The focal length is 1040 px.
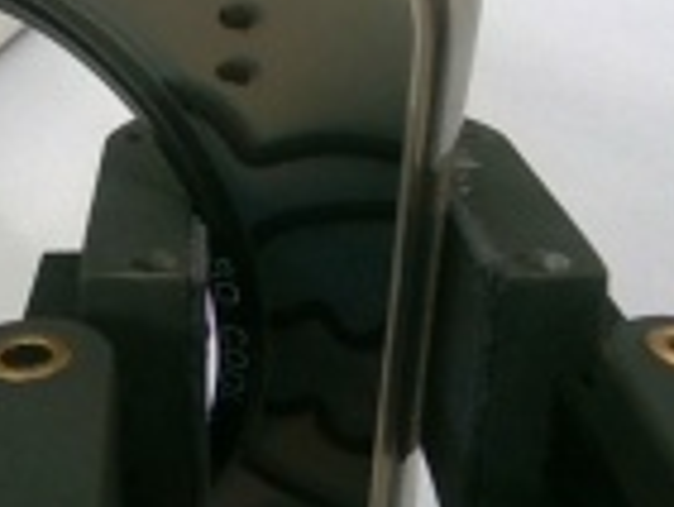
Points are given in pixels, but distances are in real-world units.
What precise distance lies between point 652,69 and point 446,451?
9.06 inches

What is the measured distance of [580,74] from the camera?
0.298m

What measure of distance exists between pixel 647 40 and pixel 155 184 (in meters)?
0.241

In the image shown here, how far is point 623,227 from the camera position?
0.879ft

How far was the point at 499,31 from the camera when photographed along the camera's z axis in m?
0.314

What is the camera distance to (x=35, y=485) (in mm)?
61

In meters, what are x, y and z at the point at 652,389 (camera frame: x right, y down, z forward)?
(0.021, 0.009, 0.073)

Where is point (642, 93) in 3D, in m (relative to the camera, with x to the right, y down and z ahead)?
(0.082, -0.044, 0.290)

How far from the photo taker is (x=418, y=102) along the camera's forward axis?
0.265 feet

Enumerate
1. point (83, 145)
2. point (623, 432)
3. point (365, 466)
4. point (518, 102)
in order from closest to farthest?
point (623, 432), point (365, 466), point (518, 102), point (83, 145)

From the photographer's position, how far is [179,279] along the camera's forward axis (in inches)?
3.03

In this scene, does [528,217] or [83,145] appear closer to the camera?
[528,217]

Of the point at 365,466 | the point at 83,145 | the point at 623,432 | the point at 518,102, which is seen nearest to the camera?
the point at 623,432

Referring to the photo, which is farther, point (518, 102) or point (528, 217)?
point (518, 102)

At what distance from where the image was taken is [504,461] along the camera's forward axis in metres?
0.084

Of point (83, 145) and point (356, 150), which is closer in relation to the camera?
point (356, 150)

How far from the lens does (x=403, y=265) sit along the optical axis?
8.7 centimetres

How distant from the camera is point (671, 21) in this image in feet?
0.990

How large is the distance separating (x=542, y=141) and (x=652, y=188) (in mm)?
32

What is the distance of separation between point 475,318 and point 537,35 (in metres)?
0.243

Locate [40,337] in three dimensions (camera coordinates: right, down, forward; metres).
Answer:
(-0.022, 0.006, 0.075)

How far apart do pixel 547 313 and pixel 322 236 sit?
19 millimetres
